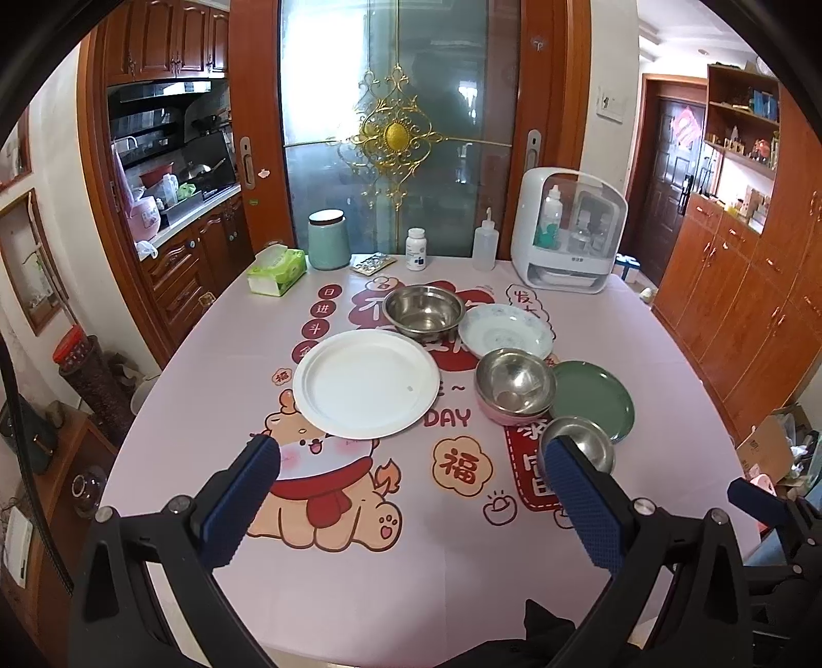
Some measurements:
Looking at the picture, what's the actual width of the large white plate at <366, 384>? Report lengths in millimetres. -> Looks like 229 millimetres.
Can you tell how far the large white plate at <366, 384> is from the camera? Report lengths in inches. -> 19.7 inches.
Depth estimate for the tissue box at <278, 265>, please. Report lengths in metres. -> About 0.690 metres from the camera.
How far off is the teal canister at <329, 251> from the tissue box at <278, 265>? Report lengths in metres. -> About 0.137 metres apart.
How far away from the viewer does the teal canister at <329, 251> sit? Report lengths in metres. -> 0.756 metres, roughly.
